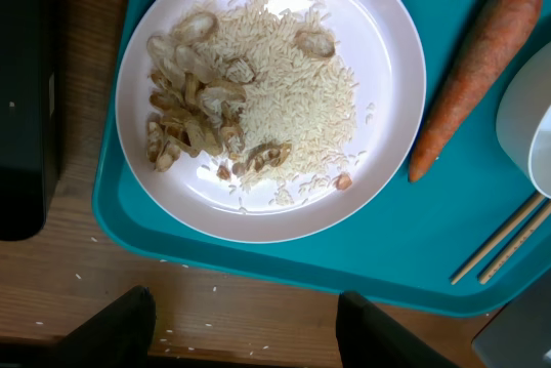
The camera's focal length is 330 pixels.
Bucketing x into two bins where bin 0 is the left half, which does the white cup at (x=536, y=109) fall in, column 1 or column 0?
column 1
Looking through the wrist camera, on which side of the gripper would you find the white cup at (x=536, y=109): right or left?
right
If a loop walks image rows from top to bottom, which of the orange carrot at (x=504, y=26) or the white cup at (x=536, y=109) does it hit first?
the orange carrot
